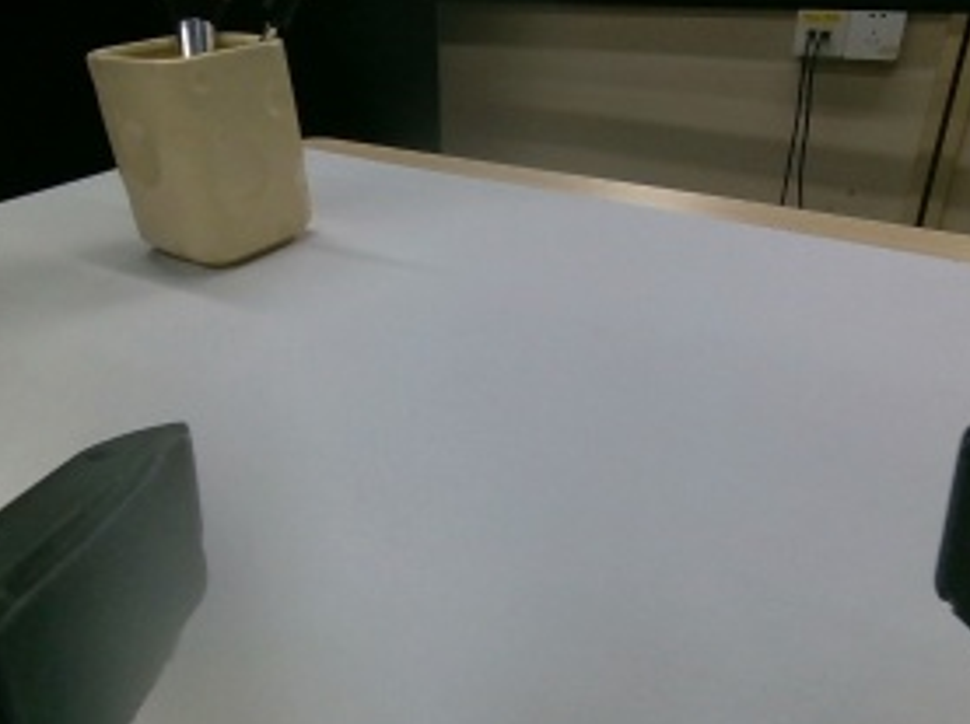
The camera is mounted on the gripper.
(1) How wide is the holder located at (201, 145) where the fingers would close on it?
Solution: ~9.5 cm.
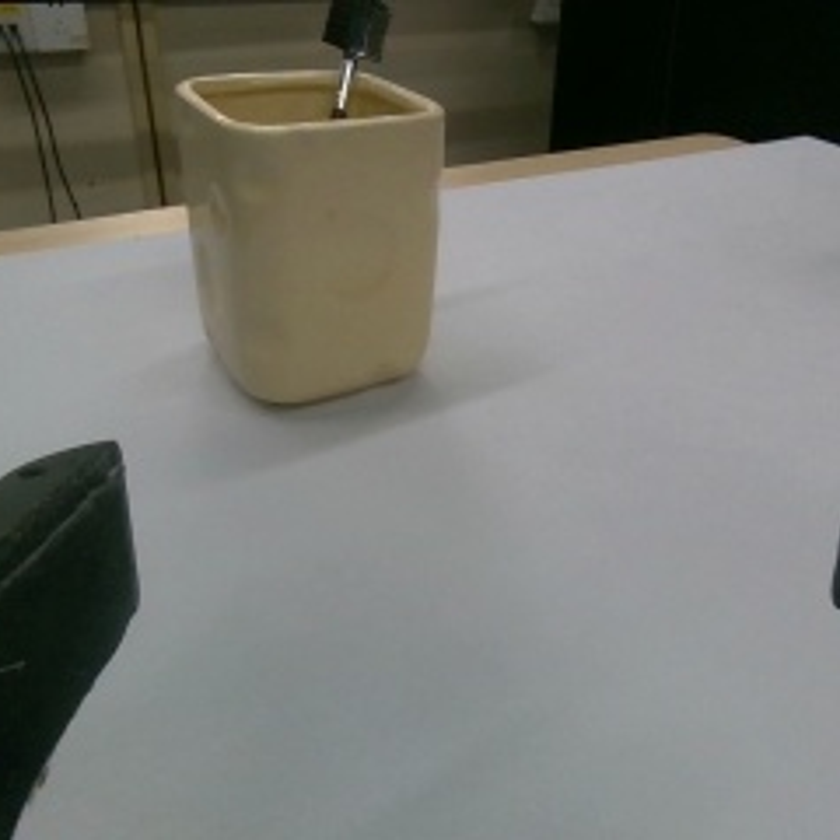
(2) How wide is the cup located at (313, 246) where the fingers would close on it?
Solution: ~9.1 cm.
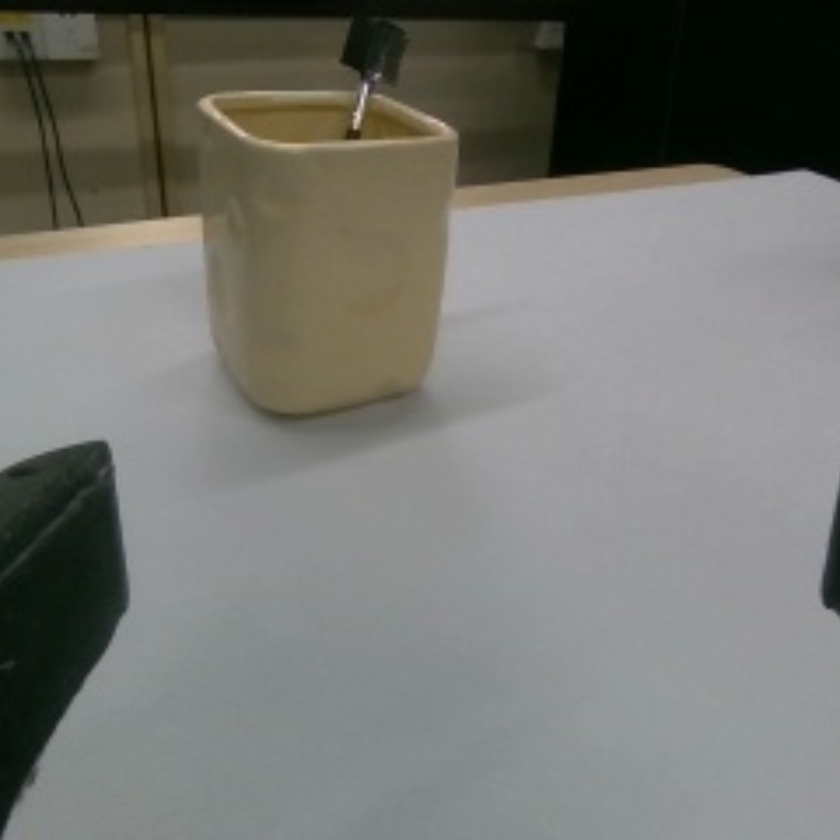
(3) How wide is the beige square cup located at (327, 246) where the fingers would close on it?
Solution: ~9.2 cm.
